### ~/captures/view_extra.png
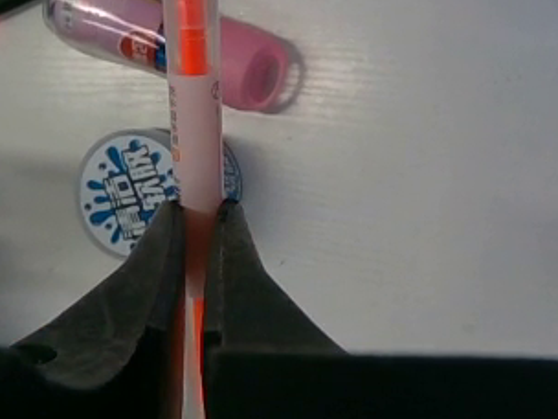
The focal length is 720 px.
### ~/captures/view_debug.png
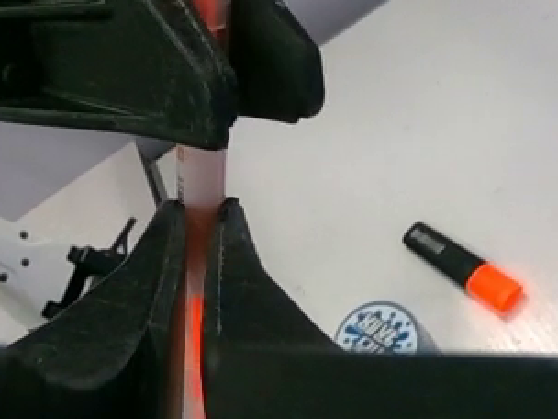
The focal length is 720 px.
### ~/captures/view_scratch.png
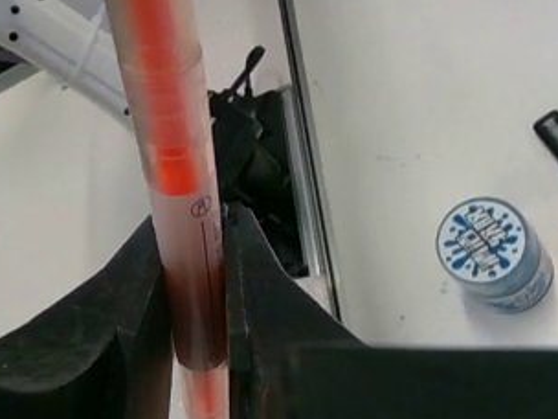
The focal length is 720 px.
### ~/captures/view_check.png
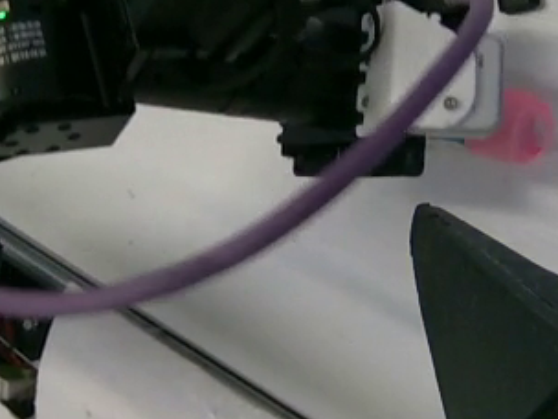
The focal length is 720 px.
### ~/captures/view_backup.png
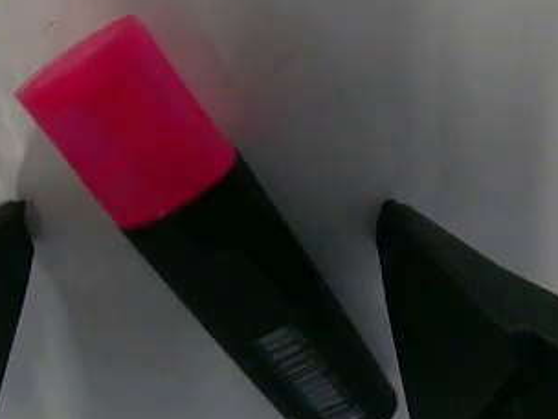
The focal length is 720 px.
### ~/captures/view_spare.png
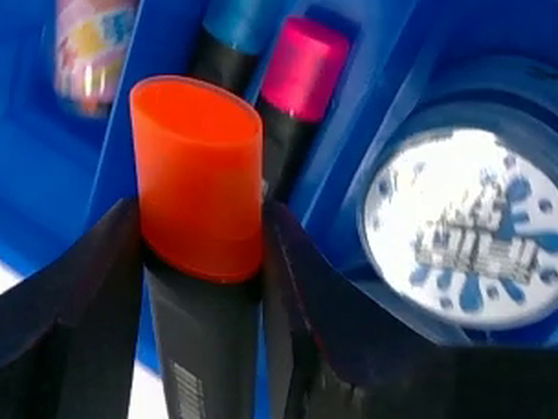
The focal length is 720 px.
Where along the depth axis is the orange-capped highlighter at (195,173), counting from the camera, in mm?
approx. 124 mm
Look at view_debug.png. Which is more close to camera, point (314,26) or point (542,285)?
point (542,285)
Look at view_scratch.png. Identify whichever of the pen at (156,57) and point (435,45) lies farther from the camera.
point (435,45)
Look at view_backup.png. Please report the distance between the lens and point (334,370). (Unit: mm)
approx. 157 mm
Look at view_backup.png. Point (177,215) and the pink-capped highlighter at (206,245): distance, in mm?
approx. 9 mm
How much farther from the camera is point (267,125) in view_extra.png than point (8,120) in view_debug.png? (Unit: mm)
237 mm
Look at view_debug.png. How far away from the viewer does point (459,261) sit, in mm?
approx. 569 mm
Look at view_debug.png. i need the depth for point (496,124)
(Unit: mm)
approx. 640 mm
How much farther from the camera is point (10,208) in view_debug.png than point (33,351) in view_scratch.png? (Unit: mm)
794 mm
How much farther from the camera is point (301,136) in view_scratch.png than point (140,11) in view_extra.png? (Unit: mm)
330 mm
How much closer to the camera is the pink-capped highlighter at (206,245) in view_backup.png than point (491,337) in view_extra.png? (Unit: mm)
237 mm
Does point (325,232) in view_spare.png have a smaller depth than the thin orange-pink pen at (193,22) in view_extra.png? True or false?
false
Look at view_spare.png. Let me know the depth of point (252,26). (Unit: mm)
approx. 273 mm
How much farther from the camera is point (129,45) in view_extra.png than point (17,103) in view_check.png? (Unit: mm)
89 mm
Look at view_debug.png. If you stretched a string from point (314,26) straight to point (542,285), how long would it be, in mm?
approx. 429 mm
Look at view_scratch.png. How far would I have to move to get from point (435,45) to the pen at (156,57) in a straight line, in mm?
approx. 614 mm
